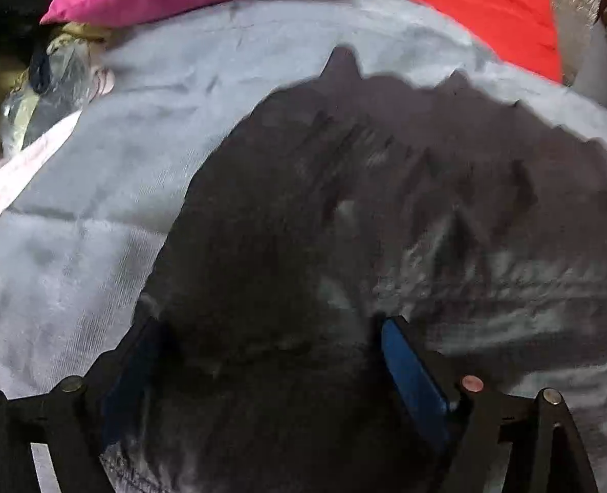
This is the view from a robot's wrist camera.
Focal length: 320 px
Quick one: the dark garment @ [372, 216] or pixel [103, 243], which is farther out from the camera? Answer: It would be pixel [103, 243].
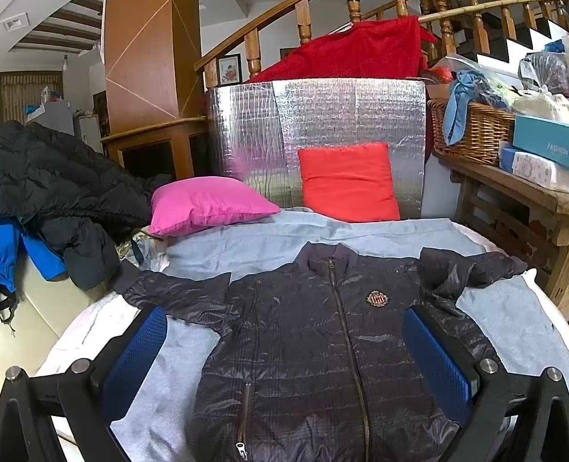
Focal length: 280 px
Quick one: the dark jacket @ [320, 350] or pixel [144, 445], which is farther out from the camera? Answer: It would be the dark jacket @ [320, 350].
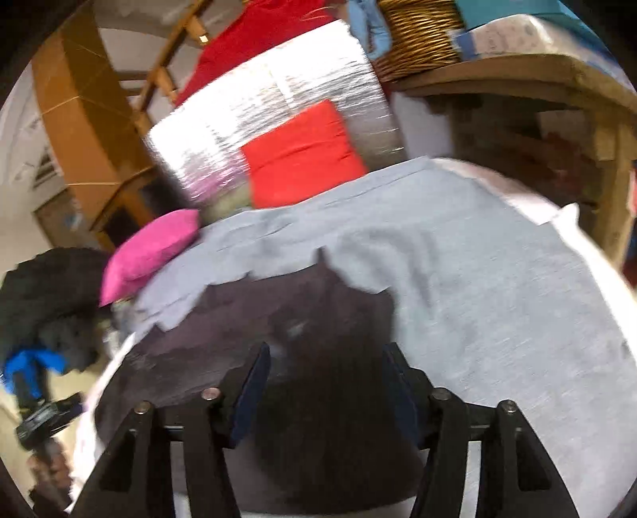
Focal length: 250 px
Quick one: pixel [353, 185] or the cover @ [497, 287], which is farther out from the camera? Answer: It would be pixel [353, 185].
